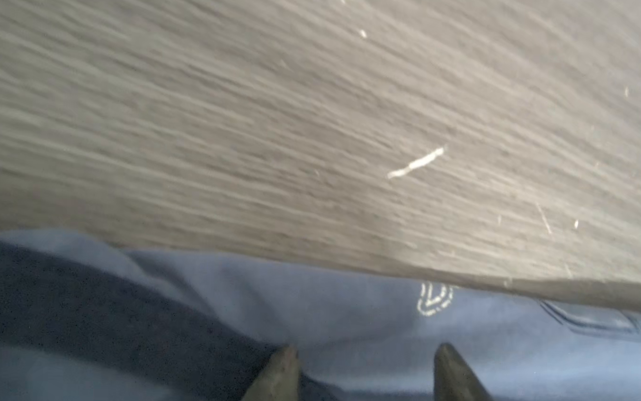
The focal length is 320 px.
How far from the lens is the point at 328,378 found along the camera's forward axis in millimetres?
103

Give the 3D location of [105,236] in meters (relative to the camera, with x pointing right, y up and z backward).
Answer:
(-0.053, -0.008, -0.087)

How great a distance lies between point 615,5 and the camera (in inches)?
4.73

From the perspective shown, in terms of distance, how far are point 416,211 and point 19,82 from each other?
109mm

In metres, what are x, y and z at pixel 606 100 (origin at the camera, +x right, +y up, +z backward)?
(0.124, 0.040, -0.123)

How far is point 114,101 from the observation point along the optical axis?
8.4cm

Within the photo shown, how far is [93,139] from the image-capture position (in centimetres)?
8.4

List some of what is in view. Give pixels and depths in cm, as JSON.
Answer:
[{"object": "small white graphic", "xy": [435, 300], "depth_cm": 11.0}]

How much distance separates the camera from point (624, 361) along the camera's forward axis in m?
0.13

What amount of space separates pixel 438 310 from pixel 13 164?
124 mm

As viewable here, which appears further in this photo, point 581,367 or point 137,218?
point 581,367

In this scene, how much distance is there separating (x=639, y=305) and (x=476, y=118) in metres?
0.12

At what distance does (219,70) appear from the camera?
0.292 feet

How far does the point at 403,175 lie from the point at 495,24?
0.208ft

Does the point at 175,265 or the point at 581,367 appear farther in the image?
the point at 581,367

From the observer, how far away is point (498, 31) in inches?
4.25

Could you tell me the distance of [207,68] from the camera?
8.8cm
